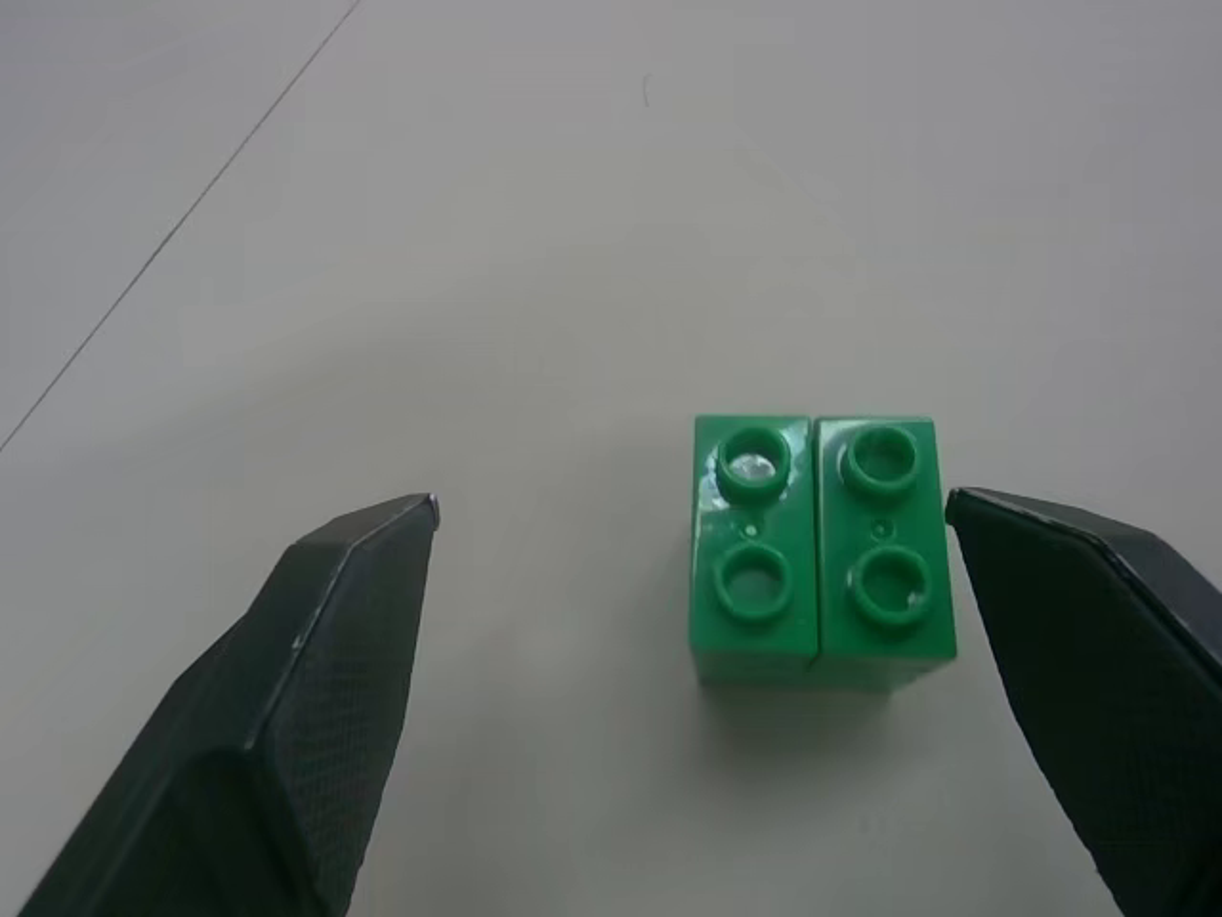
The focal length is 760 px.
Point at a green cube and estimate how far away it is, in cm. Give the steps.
Position in the image: (753, 629)
Opposite edges: (692, 549), (814, 549)
Apparent span = 814 − 692 = 122 px
Physical span ≈ 1.6 cm
Distance = focal length × physical span ÷ apparent span = 760 × 1.6 ÷ 122 = 10.0 cm
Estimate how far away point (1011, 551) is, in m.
0.084
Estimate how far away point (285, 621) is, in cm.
6.4
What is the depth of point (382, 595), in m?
0.078
